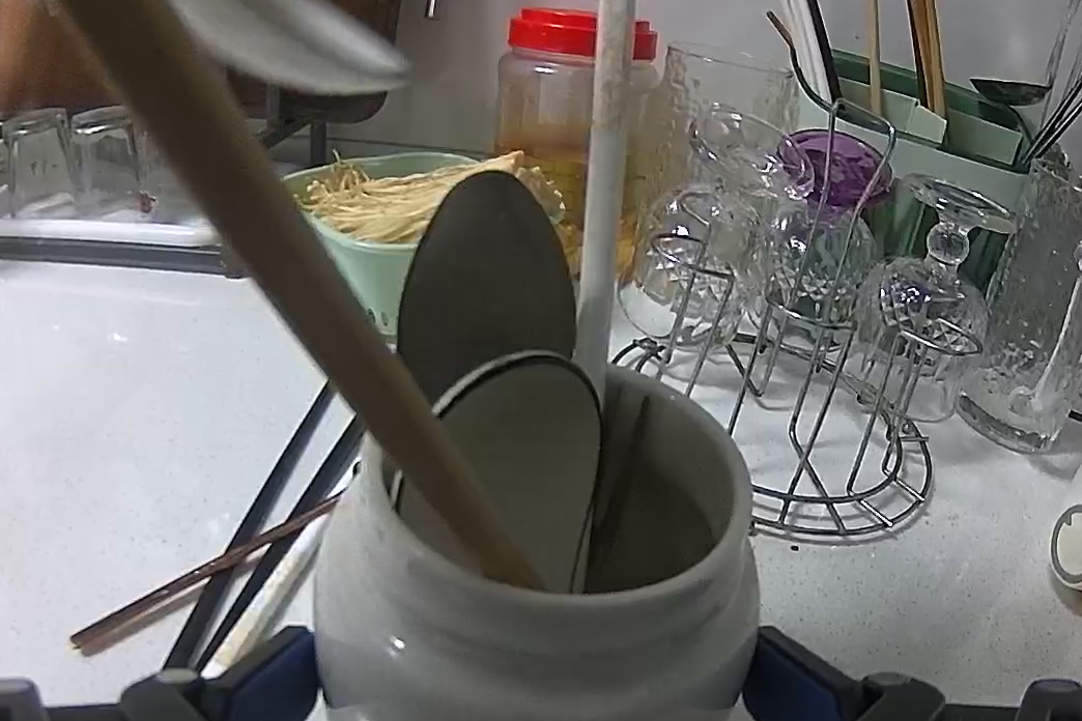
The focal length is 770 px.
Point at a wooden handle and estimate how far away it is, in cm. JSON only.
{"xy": [217, 145], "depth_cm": 4.8}
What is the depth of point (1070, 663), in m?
0.254
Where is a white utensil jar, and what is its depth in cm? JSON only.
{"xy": [493, 715], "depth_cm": 10.0}
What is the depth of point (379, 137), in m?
0.552
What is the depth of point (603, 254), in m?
0.131
